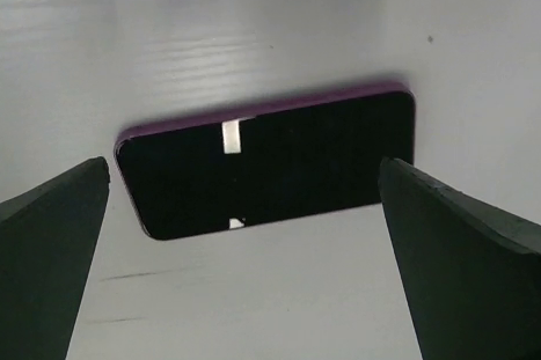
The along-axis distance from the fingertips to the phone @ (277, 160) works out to 0.045m.
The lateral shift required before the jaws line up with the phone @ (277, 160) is 0.016m right.
